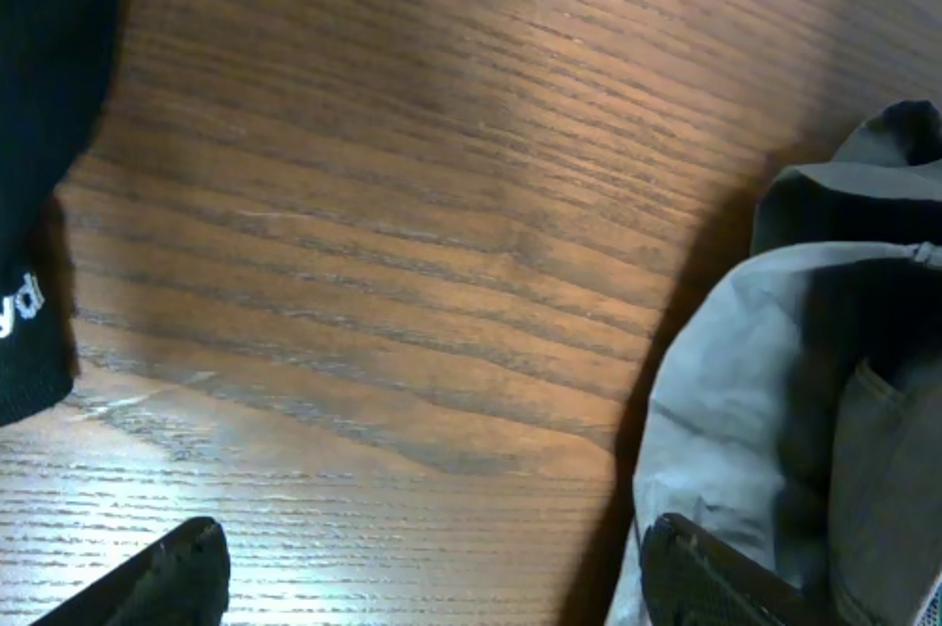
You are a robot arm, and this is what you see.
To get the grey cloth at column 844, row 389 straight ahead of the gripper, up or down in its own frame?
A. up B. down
B
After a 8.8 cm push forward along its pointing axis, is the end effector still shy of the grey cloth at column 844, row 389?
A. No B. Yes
B
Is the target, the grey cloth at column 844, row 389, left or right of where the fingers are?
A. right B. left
A
